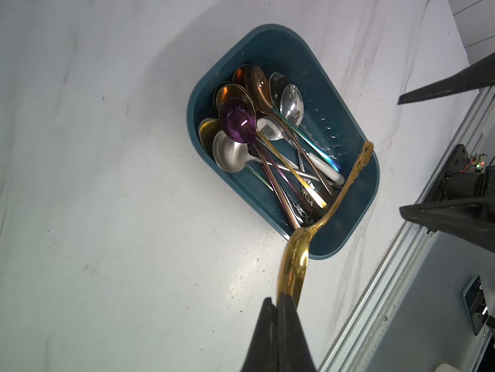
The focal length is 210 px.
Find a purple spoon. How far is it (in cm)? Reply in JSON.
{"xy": [236, 114], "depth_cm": 21.6}
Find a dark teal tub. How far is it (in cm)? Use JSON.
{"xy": [273, 48], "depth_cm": 22.9}
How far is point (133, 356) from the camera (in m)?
0.241
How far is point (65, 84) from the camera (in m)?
0.193
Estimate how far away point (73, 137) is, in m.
0.199
